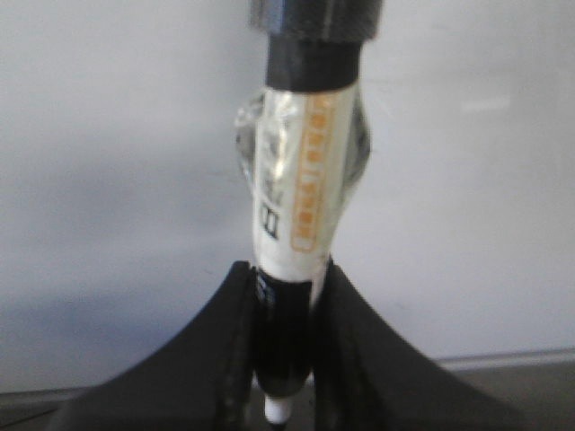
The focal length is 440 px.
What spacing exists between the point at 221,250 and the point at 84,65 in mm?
83

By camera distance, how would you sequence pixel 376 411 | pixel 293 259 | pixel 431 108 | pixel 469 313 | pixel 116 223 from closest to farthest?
pixel 376 411, pixel 293 259, pixel 431 108, pixel 116 223, pixel 469 313

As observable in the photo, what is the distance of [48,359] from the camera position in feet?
0.766

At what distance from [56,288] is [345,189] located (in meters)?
0.151

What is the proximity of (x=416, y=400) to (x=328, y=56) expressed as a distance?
5.6 centimetres

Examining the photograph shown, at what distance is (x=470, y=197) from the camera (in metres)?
0.155

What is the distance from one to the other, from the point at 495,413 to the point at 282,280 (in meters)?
0.049

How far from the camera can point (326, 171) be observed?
0.280 ft

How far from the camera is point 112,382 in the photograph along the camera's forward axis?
6.6 centimetres

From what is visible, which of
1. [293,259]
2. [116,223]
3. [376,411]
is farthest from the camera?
[116,223]

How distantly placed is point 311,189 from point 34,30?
8.8 cm

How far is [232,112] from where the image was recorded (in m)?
0.132

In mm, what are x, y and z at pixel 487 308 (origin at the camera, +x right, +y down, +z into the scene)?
(93, 53, 207)

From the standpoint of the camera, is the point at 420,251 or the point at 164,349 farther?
the point at 420,251

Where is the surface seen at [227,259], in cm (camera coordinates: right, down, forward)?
(-2.5, 2.6, 18.0)

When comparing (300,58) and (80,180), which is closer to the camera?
(300,58)

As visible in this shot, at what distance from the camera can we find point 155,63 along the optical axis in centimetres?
12.3

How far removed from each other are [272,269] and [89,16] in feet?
0.265

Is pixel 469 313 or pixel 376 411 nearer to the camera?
pixel 376 411

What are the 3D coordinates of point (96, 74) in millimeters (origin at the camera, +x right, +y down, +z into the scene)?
(-54, -34, 125)

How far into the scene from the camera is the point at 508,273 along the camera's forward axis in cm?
18.7

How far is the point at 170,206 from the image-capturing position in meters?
0.157

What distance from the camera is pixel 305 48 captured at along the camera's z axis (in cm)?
7.4
